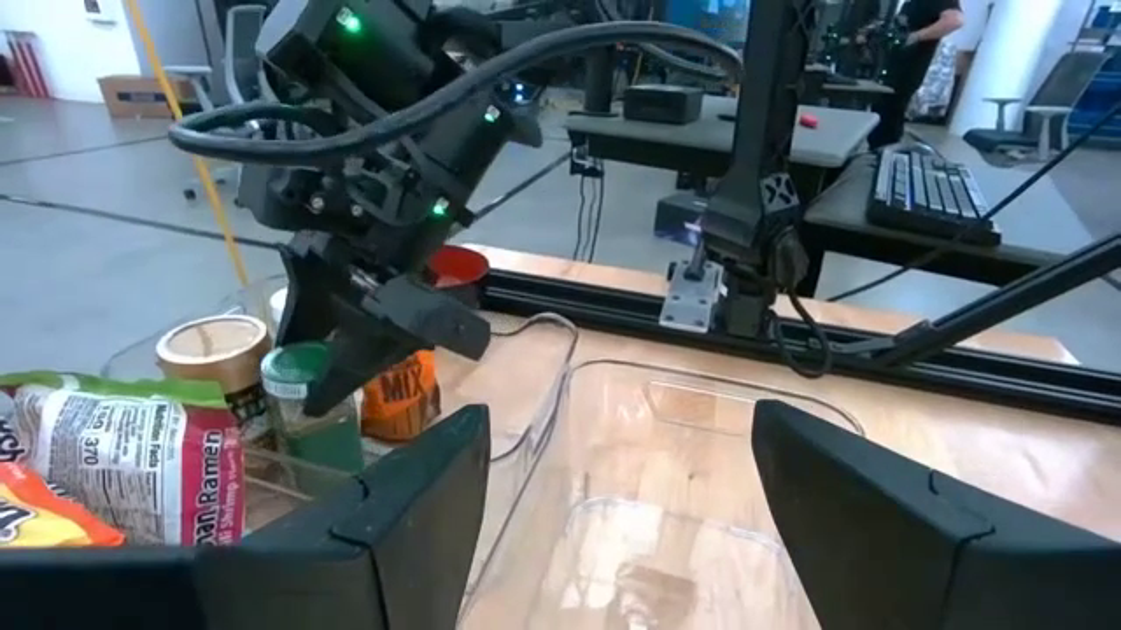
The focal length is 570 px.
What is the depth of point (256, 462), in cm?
33.6
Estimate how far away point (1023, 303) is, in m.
0.481
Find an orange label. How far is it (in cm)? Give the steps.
Pixel: (403, 392)
Edge pixels: (365, 395), (438, 395)
Span in the image = 438 - 365 = 73 px
Physical span ≈ 5.5 cm
Depth = focal length · physical span / span in the image = 570 · 5.5 / 73 = 42.9 cm
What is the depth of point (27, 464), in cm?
24.2
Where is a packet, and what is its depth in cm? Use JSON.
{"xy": [133, 443], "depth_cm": 24.8}
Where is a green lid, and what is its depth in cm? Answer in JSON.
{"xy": [293, 364], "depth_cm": 32.4}
